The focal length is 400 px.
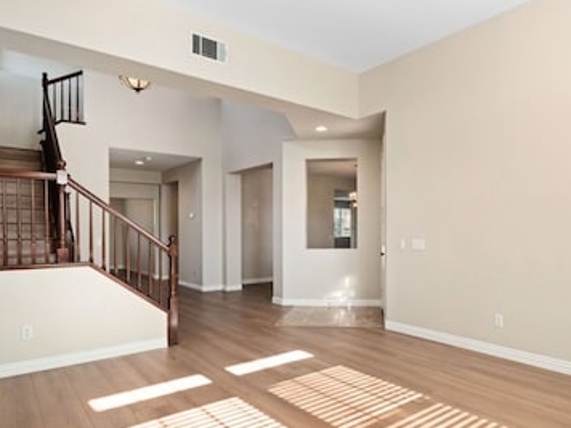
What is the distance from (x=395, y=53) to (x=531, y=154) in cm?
209

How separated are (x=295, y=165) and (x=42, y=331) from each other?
173 inches

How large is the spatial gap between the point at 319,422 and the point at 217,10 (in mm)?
3697

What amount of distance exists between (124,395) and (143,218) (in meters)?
8.25

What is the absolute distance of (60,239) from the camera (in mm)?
4854

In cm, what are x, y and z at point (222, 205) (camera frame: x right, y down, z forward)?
(-127, -15, 888)

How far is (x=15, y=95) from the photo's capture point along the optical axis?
287 inches

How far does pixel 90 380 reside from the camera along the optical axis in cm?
361

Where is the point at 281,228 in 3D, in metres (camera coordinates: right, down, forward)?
(-0.01, 0.27, 7.27)

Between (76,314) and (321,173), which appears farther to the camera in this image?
(321,173)

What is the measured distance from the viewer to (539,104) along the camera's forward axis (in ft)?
11.3

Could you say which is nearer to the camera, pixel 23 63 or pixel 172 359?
pixel 172 359

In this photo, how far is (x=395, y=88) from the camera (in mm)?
4928

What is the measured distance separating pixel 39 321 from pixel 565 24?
5.36 m

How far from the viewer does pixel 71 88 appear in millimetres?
7665

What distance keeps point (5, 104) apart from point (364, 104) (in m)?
5.81

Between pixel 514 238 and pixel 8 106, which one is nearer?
pixel 514 238

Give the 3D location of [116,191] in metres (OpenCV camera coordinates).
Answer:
(-3.91, -0.50, 10.25)

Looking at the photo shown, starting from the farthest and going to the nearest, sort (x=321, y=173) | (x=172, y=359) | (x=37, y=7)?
(x=321, y=173) → (x=172, y=359) → (x=37, y=7)

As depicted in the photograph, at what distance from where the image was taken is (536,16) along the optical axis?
3.48 m

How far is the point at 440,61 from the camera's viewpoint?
4361 millimetres

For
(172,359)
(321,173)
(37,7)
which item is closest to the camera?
(37,7)

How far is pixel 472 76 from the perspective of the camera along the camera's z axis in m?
4.02
